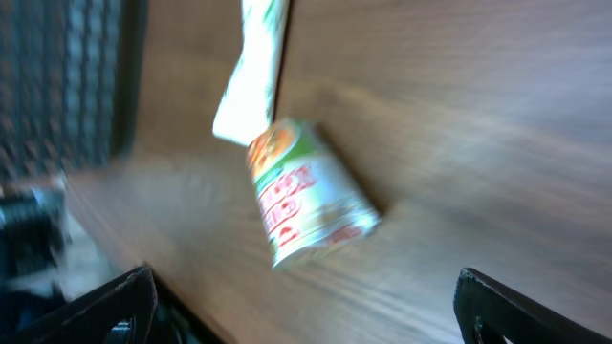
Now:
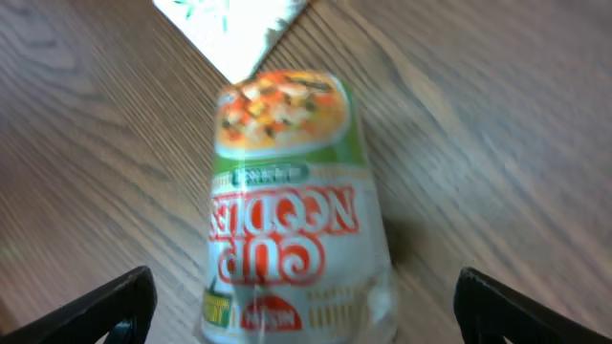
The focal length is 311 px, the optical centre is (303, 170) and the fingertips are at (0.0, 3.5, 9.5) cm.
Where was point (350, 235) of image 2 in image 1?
[313, 185]
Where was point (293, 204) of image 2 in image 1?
[281, 185]
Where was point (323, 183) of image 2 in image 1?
[292, 169]
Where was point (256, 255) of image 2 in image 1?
[273, 215]
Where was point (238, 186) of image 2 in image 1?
[260, 189]
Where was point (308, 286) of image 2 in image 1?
[298, 215]
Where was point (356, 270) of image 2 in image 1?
[320, 200]
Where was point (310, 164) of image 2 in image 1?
[283, 164]
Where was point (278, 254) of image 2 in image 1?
[282, 208]
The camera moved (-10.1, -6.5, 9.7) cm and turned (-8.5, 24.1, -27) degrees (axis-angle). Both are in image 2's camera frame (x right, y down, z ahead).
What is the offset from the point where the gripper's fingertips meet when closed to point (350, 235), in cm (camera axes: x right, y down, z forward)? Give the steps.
Same point in image 1: (313, 185)
Lens distortion: small
With the camera's turn undone = (313, 185) rotated by (8.5, -24.1, 27) degrees = (183, 110)
Shift in x = 183 − 350 = -167 px
Pixels from centre = 183 − 303 = -120 px
Depth = (focal length × move right − pixels from centre × move ahead) ÷ shift = (311 × (-10.1) − (-120) × 9.7) ÷ (-167) = (-3141.1 − (-1164)) ÷ (-167) = -1977.1 ÷ (-167) = 11.8 cm
Right of the camera = (x − centre x) × depth ÷ focal length = (350 − 303) × 11.8 ÷ 311 = 1.8 cm
Down from the camera = (y − centre y) × depth ÷ focal length = (235 − 170) × 11.8 ÷ 311 = 2.5 cm
From the fingertips = (right, down, depth) − fingertips = (1.8, 2.5, 11.8) − (0.0, 3.5, 9.5) = (1.8, -1.0, 2.3) cm
Would the fingertips close on that exact spot? no
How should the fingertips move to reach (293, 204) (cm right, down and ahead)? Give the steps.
Same point in image 1: (281, 185)
Lens distortion: small
With the camera's turn undone = (281, 185) rotated by (8.5, -24.1, 27) degrees = (148, 92)
Shift in x = 148 − 293 = -145 px
Pixels from centre = 148 − 303 = -155 px
Depth = (focal length × move right − pixels from centre × move ahead) ÷ shift = (311 × (-10.1) − (-155) × 9.7) ÷ (-145) = (-3141.1 − (-1503.5)) ÷ (-145) = -1637.6 ÷ (-145) = 11.3 cm
Right of the camera = (x − centre x) × depth ÷ focal length = (293 − 303) × 11.3 ÷ 311 = -0.4 cm
Down from the camera = (y − centre y) × depth ÷ focal length = (204 − 170) × 11.3 ÷ 311 = 1.2 cm
From the fingertips = (right, down, depth) − fingertips = (-0.4, 1.2, 11.3) − (0.0, 3.5, 9.5) = (-0.4, -2.3, 1.8) cm
Would the fingertips close on that exact spot? no
